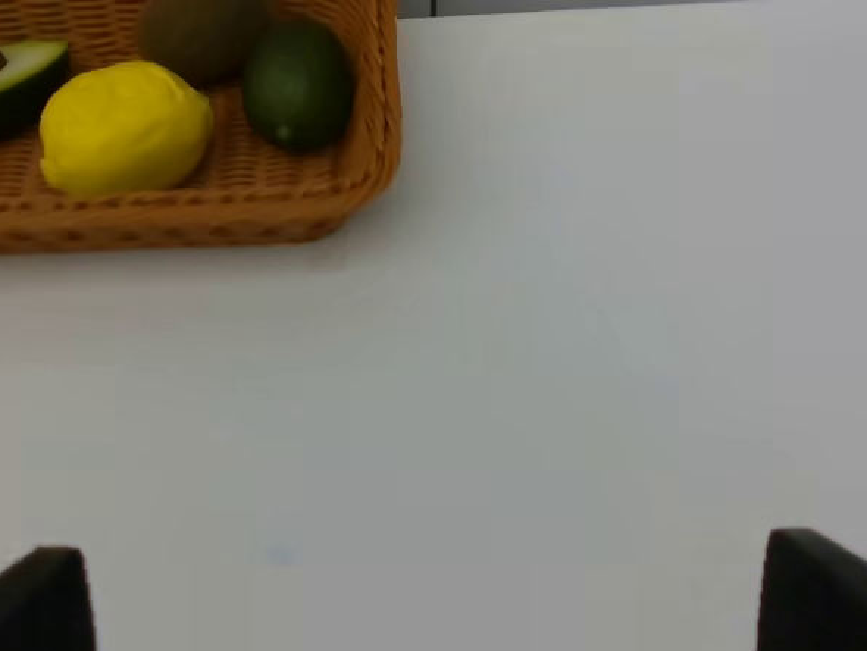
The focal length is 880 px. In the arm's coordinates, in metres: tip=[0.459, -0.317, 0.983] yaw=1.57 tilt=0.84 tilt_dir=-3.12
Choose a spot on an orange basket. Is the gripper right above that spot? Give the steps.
Orange basket: pixel (163, 213)
Spot straight below the gripper: below the image
Error right in the image: about -0.115 m
Error up in the image: about 0.214 m
Image right, in the arm's axes = (cos(yaw), sin(yaw)) = (cos(1.57), sin(1.57)) = (0.001, 1.000)
Image up, in the arm's axes = (-sin(yaw), cos(yaw)) = (-1.000, 0.001)
Move = error right * image right + error up * image up = -0.115 * (0.001, 1.000) + 0.214 * (-1.000, 0.001) = (-0.214, -0.115) m
New position = tip + move = (0.459, -0.317) + (-0.214, -0.115) = (0.245, -0.432) m
Distance to move = sqrt((-0.214)^2 + (-0.115)^2) = 0.243 m
Lined up (within 0.02 m)? 0.243 >= 0.02, so no
